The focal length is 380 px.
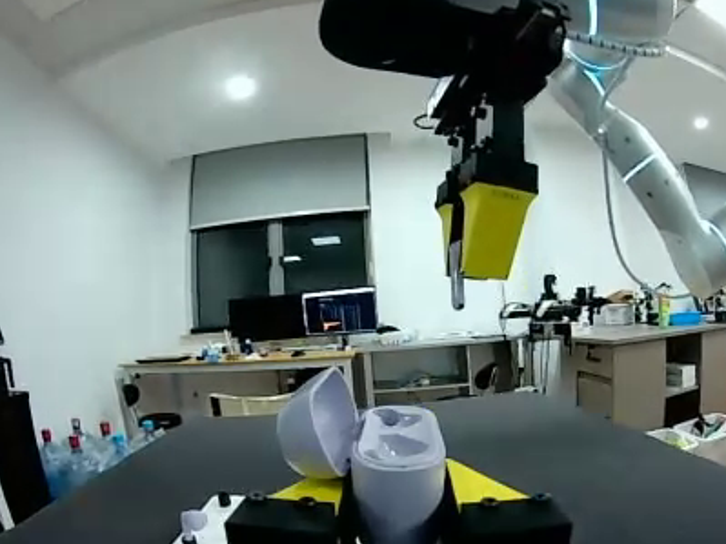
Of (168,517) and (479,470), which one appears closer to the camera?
(168,517)

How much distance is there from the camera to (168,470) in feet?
1.23

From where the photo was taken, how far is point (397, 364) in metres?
2.58

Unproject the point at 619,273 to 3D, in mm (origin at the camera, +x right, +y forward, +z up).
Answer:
(2045, 2587, 42)

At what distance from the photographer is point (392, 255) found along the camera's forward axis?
2809mm

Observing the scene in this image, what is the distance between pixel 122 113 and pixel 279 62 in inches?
48.30

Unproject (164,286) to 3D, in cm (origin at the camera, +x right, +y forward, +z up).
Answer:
(-165.5, 289.6, -7.8)

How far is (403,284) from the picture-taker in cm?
276.0

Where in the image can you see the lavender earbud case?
[395, 461]

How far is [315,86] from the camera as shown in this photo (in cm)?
236.4

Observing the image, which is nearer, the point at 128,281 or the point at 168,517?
the point at 168,517

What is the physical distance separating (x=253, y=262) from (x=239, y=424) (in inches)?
100.19

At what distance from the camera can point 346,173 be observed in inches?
117.95

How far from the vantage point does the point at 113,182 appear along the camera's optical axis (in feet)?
7.86

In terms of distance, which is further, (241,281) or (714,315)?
(241,281)

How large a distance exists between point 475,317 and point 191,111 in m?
2.57

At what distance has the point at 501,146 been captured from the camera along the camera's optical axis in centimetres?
13.7

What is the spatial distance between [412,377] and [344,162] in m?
1.74
